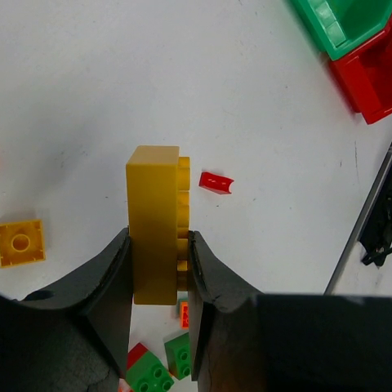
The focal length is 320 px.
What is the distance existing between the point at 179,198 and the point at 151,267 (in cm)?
3.1

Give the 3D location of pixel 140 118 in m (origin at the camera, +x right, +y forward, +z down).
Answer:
(-0.054, 0.310, -0.076)

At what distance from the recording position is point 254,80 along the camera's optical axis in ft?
1.320

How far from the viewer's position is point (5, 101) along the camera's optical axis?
9.46 inches

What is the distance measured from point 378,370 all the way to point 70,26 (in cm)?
31.9

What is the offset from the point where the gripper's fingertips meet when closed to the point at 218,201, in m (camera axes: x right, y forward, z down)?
(0.041, 0.216, -0.013)

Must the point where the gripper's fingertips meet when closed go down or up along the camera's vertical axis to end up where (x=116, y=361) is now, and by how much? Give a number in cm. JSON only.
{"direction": "down", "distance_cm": 3.1}

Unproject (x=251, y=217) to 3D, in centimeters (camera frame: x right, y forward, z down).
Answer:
(6.7, 39.4, 2.6)

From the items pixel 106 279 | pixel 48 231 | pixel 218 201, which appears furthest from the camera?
pixel 218 201

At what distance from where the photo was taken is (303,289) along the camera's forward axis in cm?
44.8

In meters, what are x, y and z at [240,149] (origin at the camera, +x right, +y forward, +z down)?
(0.052, 0.386, -0.056)

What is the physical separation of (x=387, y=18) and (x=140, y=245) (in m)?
0.488

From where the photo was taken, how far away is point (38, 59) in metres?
0.255

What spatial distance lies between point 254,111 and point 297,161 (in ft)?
0.328

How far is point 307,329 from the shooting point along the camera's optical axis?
33 millimetres

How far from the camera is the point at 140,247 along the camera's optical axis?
12.7 cm

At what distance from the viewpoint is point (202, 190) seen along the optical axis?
0.351 m

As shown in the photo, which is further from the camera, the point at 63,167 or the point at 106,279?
the point at 63,167

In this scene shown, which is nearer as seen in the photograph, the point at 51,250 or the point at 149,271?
the point at 149,271

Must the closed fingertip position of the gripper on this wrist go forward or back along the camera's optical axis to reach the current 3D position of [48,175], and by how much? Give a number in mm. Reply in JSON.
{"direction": "forward", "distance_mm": 110}

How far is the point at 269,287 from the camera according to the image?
16.10 inches

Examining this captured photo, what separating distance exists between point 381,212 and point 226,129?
0.348 meters

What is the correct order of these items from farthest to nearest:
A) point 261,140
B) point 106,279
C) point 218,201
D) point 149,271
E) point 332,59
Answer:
point 332,59, point 261,140, point 218,201, point 149,271, point 106,279

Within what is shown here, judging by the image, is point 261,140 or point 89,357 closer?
point 89,357

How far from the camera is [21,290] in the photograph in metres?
0.244

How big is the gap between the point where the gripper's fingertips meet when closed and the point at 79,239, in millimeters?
151

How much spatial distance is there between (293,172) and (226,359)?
0.411 meters
